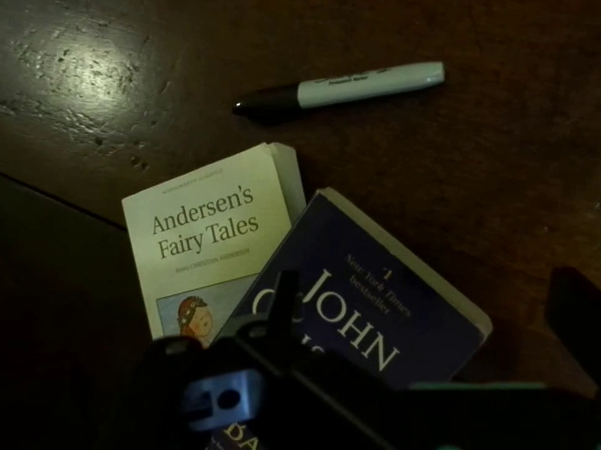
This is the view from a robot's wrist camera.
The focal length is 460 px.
[INFO] estimated depth of the John Grisham paperback near x=370, y=305: 21.5 cm
[INFO] the counter near x=533, y=156 vs the marker near x=340, y=91 farther: the marker
[INFO] the point at x=1, y=287 z-depth: 44.7 cm
[INFO] the point at x=484, y=255 z distance from camera: 24.2 cm
[INFO] camera-to-point at x=382, y=97 distance: 27.4 cm
[INFO] nearer of the point at x=109, y=352 and the point at x=187, y=313: the point at x=187, y=313
